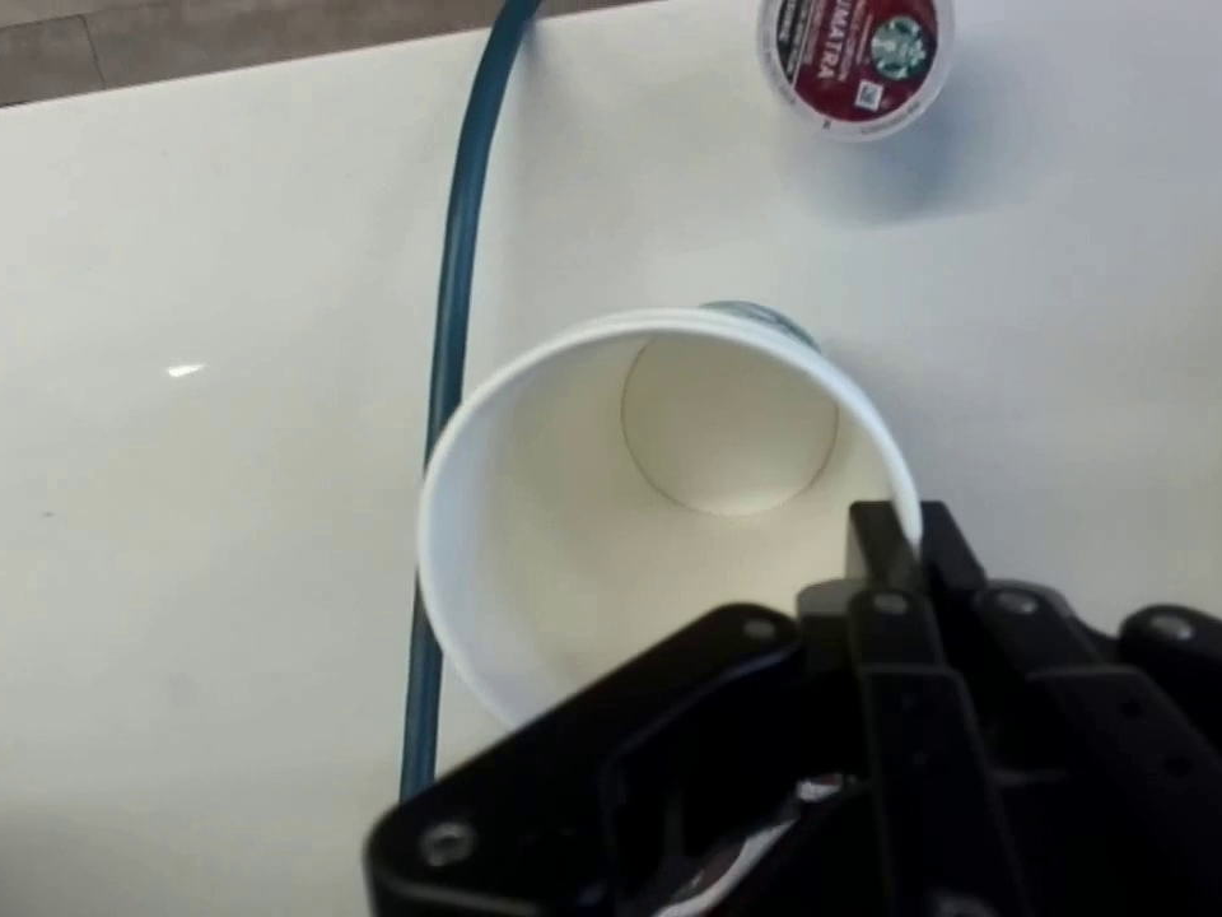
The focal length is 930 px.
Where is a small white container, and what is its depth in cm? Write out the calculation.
Pixel: (852, 52)
Endpoints: (764, 70), (947, 70)
Size in pixels = 947 - 764 = 183 px
Actual size ≈ 4.6 cm
Distance from the camera = focal length · actual size / size in pixels = 930 · 4.6 / 183 = 23.4 cm
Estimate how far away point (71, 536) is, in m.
0.331
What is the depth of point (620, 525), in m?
0.223
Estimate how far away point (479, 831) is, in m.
0.086
